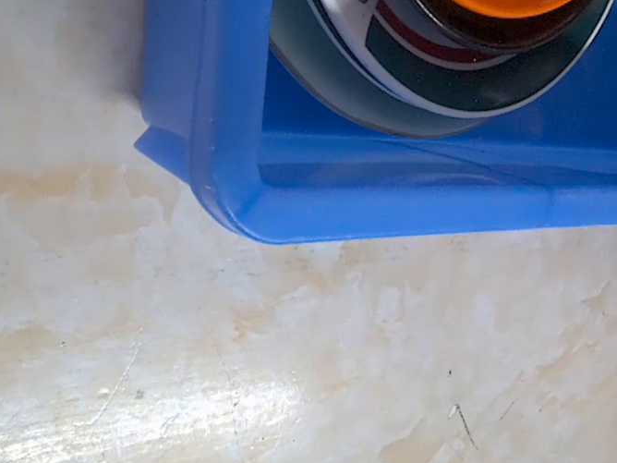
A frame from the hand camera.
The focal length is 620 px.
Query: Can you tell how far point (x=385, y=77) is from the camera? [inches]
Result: 8.4 inches
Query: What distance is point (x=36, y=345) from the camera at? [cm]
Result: 20.9 centimeters
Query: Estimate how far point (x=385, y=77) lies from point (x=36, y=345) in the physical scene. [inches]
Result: 5.8 inches
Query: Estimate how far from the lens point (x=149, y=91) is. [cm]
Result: 20.0 centimeters
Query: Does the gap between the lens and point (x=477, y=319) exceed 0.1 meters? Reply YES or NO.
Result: YES
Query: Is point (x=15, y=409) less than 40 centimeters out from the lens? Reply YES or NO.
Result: YES
